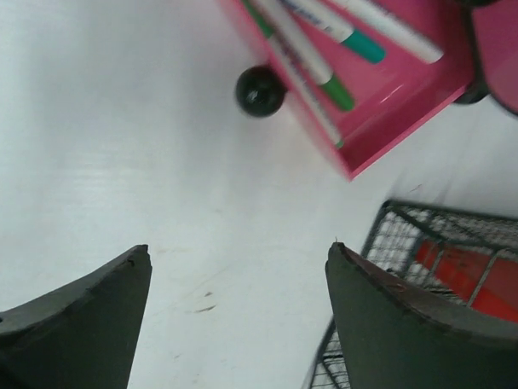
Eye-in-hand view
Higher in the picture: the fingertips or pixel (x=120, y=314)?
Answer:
the fingertips
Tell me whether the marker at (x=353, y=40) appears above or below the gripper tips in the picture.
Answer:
above
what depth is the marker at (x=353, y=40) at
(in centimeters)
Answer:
approximately 22.5 cm
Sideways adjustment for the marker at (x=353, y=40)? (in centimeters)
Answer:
right by 7.0 cm
